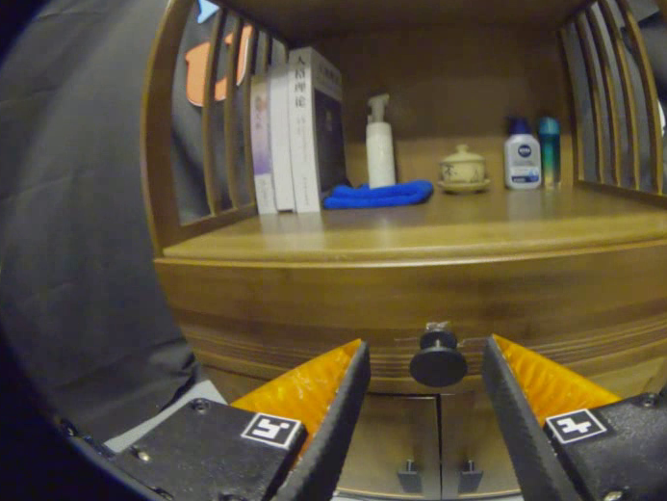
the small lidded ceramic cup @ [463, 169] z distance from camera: 16 in
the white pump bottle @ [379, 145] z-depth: 19 in
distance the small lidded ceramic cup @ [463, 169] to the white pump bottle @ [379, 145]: 6 in
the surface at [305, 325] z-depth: 9 in
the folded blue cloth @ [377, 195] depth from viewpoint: 16 in
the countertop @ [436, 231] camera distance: 10 in
